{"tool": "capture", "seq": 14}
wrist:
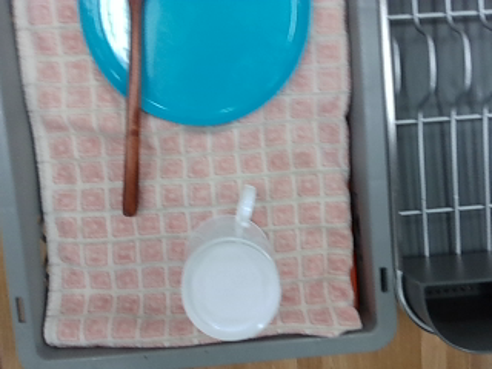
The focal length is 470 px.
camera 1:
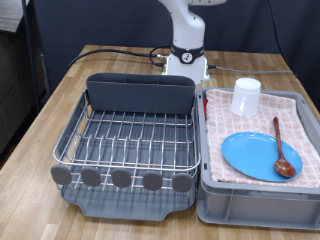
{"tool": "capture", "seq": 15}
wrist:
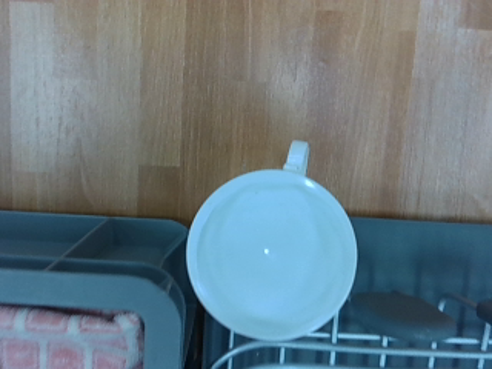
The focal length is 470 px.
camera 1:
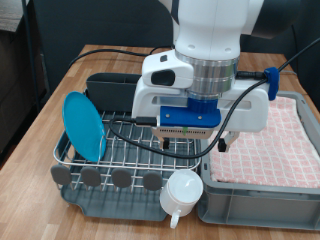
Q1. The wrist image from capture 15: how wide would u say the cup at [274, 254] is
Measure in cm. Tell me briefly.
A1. Maybe 6.5 cm.

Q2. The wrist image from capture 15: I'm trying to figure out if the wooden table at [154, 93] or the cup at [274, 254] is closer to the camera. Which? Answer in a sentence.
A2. The cup is the nearer one.

